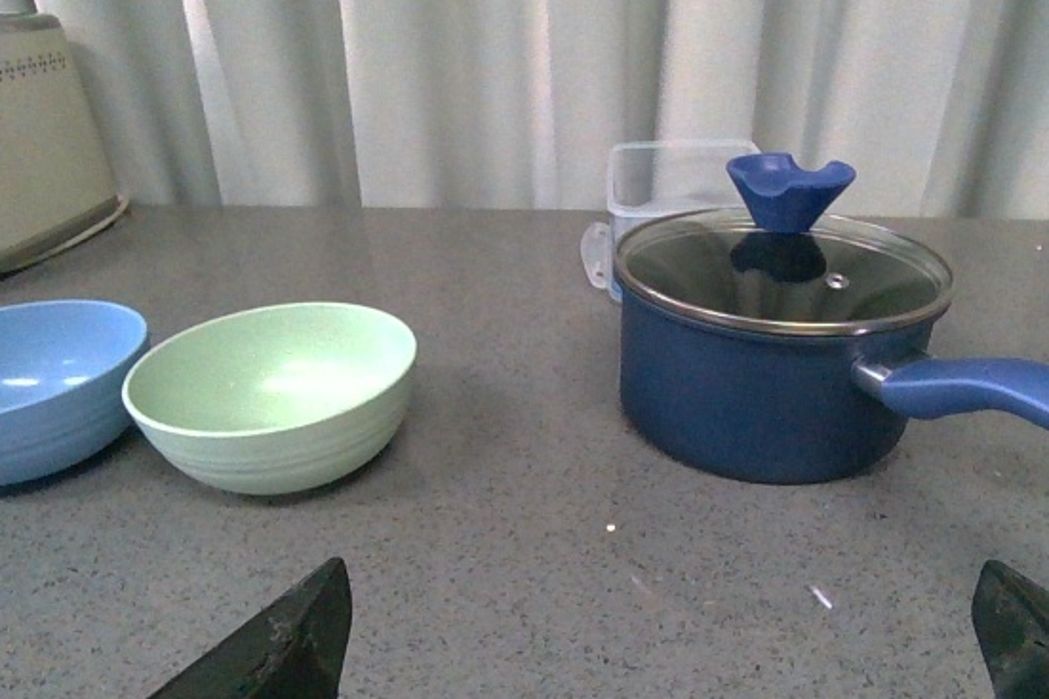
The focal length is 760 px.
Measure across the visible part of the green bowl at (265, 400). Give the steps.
True size: about 12.0 cm
Opposite edges: (133, 420), (412, 380)
Apparent size = sqrt((412 - 133)^2 + (420 - 380)^2) = 282 px
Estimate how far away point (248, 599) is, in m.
0.312
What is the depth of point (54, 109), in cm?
67.5
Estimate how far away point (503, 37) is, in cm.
71.8
